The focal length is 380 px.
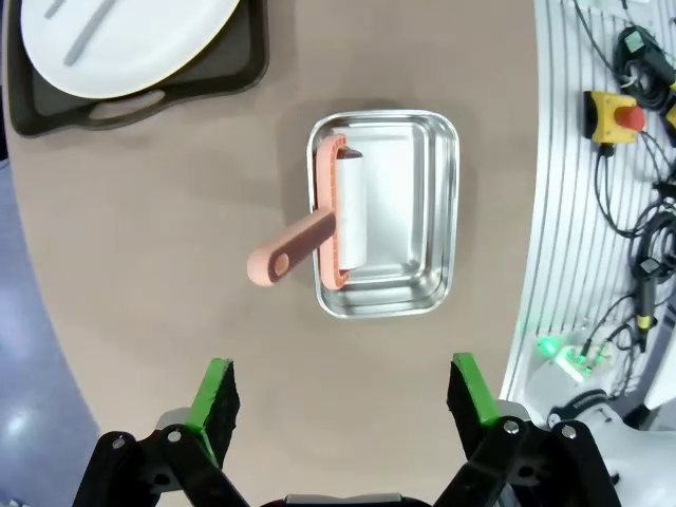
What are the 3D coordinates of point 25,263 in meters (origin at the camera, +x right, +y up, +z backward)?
(-1.220, -0.016, -1.153)

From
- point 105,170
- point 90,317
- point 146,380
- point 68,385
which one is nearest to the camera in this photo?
point 105,170

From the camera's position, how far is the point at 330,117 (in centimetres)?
29.1

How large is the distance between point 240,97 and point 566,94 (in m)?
0.484

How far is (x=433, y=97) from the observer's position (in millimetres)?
339

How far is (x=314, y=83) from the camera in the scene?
0.328 metres

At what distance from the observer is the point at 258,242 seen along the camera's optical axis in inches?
14.96

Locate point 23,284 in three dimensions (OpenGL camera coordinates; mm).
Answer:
(-1273, -102, -1187)

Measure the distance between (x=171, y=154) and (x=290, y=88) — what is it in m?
0.131

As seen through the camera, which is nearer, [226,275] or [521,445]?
[521,445]

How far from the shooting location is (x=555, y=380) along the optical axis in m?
0.609

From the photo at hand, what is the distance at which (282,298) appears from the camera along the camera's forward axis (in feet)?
1.328

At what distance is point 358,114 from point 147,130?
0.206 meters

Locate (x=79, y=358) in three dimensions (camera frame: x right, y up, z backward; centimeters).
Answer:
(-34.0, -13.1, -41.7)

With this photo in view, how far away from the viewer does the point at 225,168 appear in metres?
0.350

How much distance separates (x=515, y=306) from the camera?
0.435 m

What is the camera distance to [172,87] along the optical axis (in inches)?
12.32

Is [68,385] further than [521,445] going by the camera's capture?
Yes

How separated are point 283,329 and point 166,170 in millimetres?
210

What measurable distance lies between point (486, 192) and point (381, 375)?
247mm

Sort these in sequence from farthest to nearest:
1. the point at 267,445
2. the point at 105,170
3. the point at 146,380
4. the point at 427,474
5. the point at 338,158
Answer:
the point at 427,474, the point at 267,445, the point at 146,380, the point at 105,170, the point at 338,158

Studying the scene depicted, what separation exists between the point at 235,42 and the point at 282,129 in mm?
96

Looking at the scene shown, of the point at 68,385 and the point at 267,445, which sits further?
the point at 68,385
